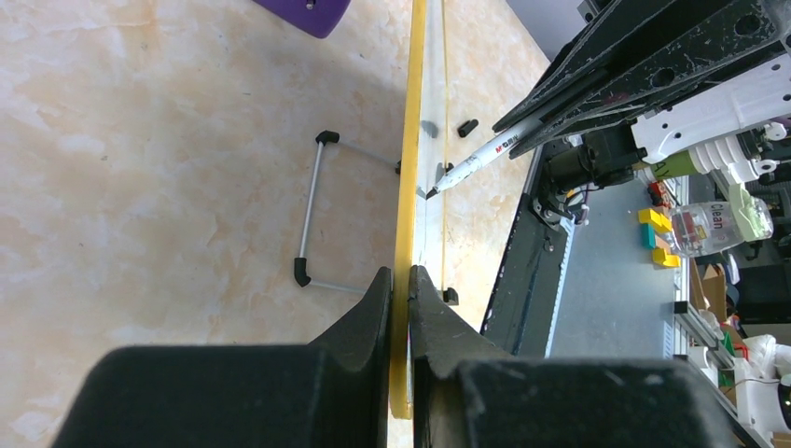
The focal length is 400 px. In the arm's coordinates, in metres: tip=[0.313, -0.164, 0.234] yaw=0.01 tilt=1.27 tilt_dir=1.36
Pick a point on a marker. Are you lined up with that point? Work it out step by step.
Marker: pixel (492, 149)
Spot straight below the gripper: (242, 321)
Offset right in the image ≈ 0.067 m
Offset up in the image ≈ 0.079 m
Image right, in the arm's axes = (cos(yaw), sin(yaw)) = (cos(0.01), sin(0.01)) = (1.000, 0.010)
Image up, in the arm's axes = (-sin(yaw), cos(yaw)) = (-0.010, 1.000)
Move = offset right × image right + offset up × image up = 0.067 × (1.000, 0.010) + 0.079 × (-0.010, 1.000) = (0.066, 0.080) m
New position = tip + move = (0.313, -0.164) + (0.066, 0.080) = (0.379, -0.084) m
Length of the move = √(0.066² + 0.080²) = 0.104 m
Lined up (within 0.02 m)? 0.104 ≥ 0.02, so no
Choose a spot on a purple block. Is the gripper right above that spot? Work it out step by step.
Purple block: pixel (317, 21)
Spot straight below the gripper: (242, 321)
Offset right in the image ≈ 0.028 m
Offset up in the image ≈ 0.297 m
Image right, in the arm's axes = (cos(yaw), sin(yaw)) = (cos(0.01), sin(0.01)) = (1.000, 0.010)
Image up, in the arm's axes = (-sin(yaw), cos(yaw)) = (-0.010, 1.000)
Move = offset right × image right + offset up × image up = 0.028 × (1.000, 0.010) + 0.297 × (-0.010, 1.000) = (0.025, 0.297) m
New position = tip + move = (0.313, -0.164) + (0.025, 0.297) = (0.338, 0.133) m
Length of the move = √(0.025² + 0.297²) = 0.298 m
Lined up (within 0.02 m)? 0.298 ≥ 0.02, so no
